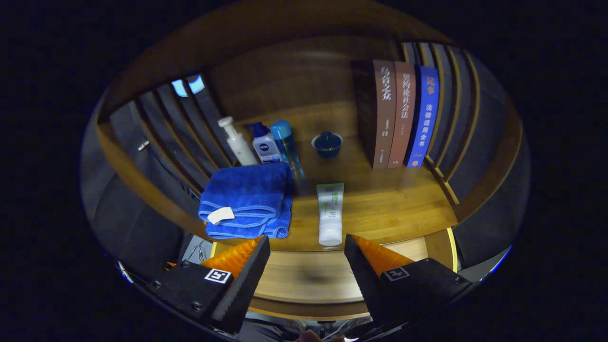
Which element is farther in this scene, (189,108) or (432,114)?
(189,108)

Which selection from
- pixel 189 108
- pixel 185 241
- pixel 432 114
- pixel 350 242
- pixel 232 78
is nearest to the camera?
pixel 350 242

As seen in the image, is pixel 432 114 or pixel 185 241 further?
pixel 185 241

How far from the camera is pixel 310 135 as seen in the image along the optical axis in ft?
1.431

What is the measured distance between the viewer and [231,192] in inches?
10.42

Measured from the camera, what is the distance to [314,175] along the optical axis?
348 mm

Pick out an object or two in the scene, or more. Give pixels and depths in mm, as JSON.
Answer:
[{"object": "folded blue towel", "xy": [247, 199], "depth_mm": 246}, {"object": "little blue lidded bowl", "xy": [327, 144], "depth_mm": 346}, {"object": "white pump bottle", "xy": [236, 141], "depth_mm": 315}, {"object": "warm wooden bench", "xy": [380, 199], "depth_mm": 264}, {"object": "pale wooden drawer", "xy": [308, 278], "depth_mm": 278}, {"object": "white tube", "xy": [330, 213], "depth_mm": 240}]

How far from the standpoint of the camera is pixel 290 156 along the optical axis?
343 mm

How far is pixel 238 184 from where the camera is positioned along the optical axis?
275 mm

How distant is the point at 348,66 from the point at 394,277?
0.416 m

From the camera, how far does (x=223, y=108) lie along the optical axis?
35.6 cm

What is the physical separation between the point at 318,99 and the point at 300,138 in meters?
0.144

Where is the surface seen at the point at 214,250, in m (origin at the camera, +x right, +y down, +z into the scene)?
(-0.201, 0.182, 0.257)

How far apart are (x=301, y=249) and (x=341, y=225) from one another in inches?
3.15

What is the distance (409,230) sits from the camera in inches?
8.07

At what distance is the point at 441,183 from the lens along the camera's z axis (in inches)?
9.38

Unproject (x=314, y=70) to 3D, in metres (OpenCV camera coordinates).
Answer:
(0.016, -0.286, 0.279)

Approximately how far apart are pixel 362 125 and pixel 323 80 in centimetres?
15.9
